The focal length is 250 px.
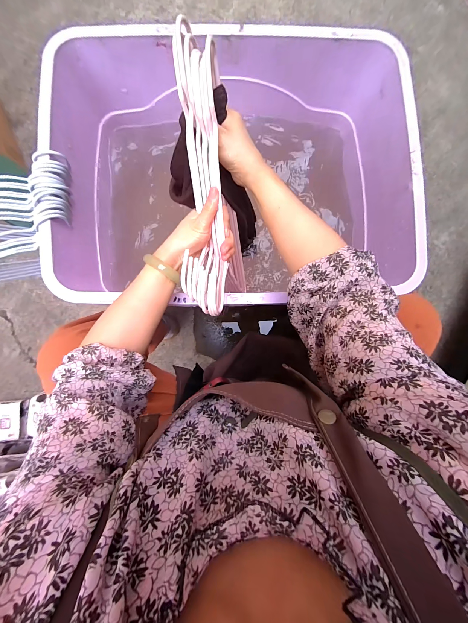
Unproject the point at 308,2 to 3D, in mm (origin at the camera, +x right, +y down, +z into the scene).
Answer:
(305, -1274, 1056)

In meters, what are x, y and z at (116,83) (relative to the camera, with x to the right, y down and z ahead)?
(-0.282, -0.543, 0.602)

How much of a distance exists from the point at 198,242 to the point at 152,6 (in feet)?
4.278

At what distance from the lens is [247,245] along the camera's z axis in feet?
2.123

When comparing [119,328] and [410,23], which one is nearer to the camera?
[119,328]

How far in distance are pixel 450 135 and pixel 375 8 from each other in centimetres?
63.8

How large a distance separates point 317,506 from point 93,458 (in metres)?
0.190

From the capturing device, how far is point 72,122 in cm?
52.1

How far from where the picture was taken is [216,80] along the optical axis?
305 millimetres

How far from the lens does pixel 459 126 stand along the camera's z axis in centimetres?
106.1

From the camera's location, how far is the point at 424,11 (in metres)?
1.122

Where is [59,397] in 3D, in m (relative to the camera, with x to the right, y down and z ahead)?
(-0.190, 0.095, 0.263)

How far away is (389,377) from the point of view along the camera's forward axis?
209 millimetres

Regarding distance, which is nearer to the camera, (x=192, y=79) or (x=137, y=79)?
(x=192, y=79)

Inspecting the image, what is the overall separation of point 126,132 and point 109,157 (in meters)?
0.074

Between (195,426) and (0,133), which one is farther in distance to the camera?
(0,133)

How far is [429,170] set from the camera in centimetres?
103.5

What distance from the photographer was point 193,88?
288mm

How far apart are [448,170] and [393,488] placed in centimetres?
133.0

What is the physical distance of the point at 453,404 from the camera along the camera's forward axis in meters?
0.162

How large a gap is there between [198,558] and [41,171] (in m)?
0.582

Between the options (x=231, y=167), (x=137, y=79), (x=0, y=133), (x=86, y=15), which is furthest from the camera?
(x=86, y=15)

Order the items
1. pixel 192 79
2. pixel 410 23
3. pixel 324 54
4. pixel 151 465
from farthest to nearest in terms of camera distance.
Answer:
pixel 410 23 → pixel 324 54 → pixel 192 79 → pixel 151 465
